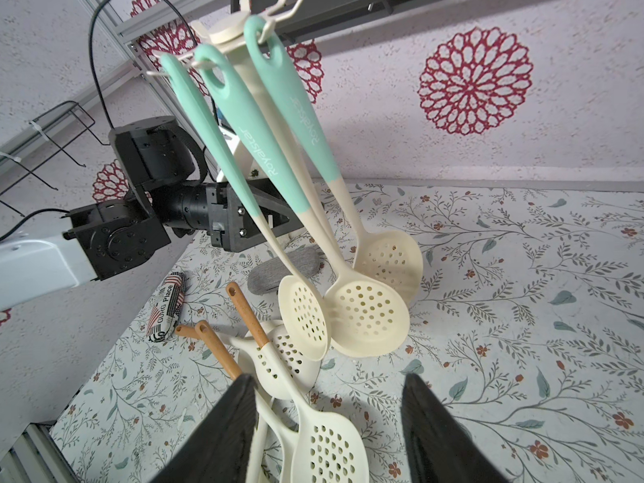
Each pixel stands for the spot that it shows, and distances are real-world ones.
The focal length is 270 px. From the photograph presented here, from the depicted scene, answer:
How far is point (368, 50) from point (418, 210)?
0.962ft

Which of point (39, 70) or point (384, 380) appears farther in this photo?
point (39, 70)

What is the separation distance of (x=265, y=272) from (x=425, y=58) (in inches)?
18.36

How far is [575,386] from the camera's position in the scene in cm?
31.8

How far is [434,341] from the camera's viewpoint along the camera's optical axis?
0.403m

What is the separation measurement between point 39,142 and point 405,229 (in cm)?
75.3

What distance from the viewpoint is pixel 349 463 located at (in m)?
0.335

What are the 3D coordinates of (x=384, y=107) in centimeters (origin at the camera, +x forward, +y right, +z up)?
(54.4, 12.7, 25.5)

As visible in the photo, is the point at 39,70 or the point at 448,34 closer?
the point at 448,34

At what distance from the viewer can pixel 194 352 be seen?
1.829ft

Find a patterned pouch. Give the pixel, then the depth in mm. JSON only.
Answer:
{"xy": [165, 308], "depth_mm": 608}

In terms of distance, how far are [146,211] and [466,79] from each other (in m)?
0.510

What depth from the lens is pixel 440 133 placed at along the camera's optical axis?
537 millimetres

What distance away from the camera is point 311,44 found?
1.652 ft

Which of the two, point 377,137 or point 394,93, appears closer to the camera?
point 394,93

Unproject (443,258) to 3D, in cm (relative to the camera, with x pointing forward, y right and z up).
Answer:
(47.3, 21.5, -2.7)

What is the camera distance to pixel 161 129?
28.2cm

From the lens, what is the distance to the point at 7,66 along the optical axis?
52.1cm
